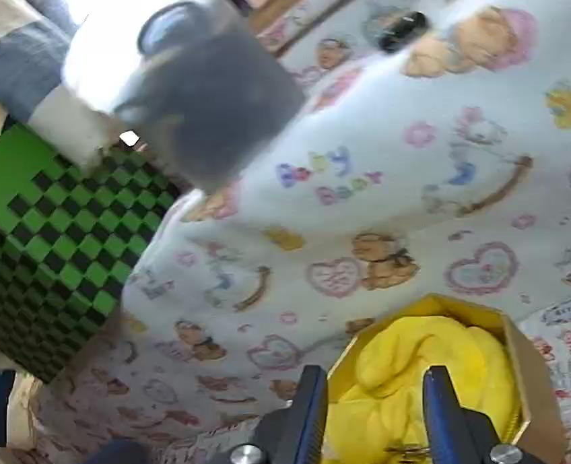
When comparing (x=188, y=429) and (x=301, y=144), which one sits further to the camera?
(x=188, y=429)

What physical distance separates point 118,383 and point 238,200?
232 millimetres

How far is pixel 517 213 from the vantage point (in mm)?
153

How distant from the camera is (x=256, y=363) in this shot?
0.829ft

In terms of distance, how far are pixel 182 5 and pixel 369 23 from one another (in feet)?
0.357

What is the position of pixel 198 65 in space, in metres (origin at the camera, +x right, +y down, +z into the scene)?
(-0.042, -0.075, 0.174)

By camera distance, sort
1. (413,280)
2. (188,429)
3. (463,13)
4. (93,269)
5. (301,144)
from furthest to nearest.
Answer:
(188,429) > (93,269) > (413,280) > (301,144) > (463,13)

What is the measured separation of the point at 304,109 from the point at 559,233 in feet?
0.426

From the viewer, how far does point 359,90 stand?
14.7 cm

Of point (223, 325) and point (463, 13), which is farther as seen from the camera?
point (223, 325)

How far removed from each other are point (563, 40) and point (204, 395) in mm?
318

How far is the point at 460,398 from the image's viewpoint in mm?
157

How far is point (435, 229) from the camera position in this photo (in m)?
0.170

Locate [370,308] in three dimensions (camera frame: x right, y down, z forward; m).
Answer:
(0.043, 0.040, 0.207)

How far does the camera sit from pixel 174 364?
28.0cm

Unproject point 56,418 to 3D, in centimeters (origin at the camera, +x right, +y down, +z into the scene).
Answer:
(-30.0, 21.6, 42.1)

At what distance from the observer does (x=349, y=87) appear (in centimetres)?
15.4

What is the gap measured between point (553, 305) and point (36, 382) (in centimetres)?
52.0

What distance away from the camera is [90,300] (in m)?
0.224

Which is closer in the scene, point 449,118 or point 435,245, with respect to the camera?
point 449,118

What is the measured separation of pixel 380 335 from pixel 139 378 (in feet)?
0.694

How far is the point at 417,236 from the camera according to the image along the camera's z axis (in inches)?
6.89

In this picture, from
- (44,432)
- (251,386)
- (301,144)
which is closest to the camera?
(301,144)
